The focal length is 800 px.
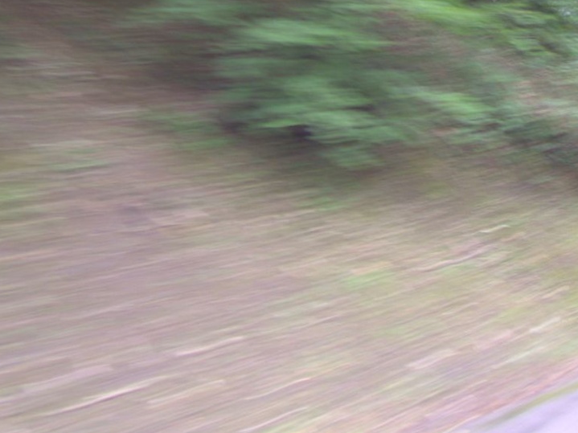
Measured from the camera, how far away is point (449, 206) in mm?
7628

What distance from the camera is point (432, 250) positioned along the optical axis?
6.55m

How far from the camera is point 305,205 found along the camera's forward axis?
20.2ft

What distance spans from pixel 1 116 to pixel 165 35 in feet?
8.59

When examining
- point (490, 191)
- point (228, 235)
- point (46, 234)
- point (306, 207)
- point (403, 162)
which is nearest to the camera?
point (46, 234)

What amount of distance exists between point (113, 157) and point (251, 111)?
51.8 inches

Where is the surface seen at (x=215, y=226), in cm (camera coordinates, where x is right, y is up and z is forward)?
(-50, -7, 535)

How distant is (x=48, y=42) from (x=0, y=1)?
72cm

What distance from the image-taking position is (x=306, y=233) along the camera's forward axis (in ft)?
19.4

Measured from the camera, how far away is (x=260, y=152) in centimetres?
645

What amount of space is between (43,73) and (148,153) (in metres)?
1.03

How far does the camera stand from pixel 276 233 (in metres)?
5.68

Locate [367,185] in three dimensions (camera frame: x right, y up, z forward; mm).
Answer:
(665, 256, 6917)

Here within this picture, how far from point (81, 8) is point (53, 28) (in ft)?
2.28

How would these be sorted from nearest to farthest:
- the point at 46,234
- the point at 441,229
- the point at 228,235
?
the point at 46,234
the point at 228,235
the point at 441,229

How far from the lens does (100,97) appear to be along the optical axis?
6116mm

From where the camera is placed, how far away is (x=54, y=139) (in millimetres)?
5170

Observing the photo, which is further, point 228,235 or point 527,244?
point 527,244

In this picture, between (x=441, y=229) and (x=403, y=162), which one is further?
(x=403, y=162)

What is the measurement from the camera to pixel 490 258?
6.90 meters

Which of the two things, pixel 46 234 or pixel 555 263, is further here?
pixel 555 263

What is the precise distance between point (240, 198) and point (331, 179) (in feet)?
3.48

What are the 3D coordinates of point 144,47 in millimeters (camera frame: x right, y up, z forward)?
(-1308, 1461, 7020)
